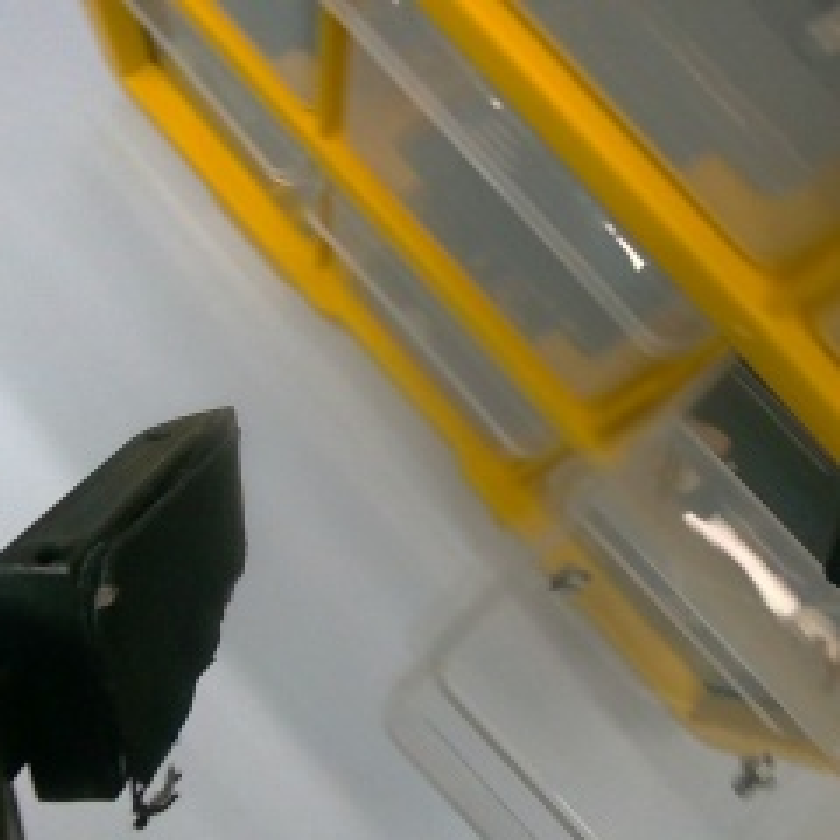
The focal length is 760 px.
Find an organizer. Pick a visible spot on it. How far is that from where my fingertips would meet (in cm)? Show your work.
Where the fingertips would meet: pixel (521, 463), depth: about 11.2 cm
Organizer: pixel (589, 253), depth: about 15.4 cm
Forward = object depth - fingertip depth = 15.4 - 11.2 = 4.2 cm
Right of the fingertips: about 1.7 cm
Down from the fingertips: about -4.0 cm
Distance = sqrt(forward^2 + right^2 + down^2) = sqrt(4.2^2 + 1.7^2 + (-4.0)^2) = 6.0 cm
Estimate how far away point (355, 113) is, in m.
0.214
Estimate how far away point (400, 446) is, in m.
0.339
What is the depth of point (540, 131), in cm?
14.6
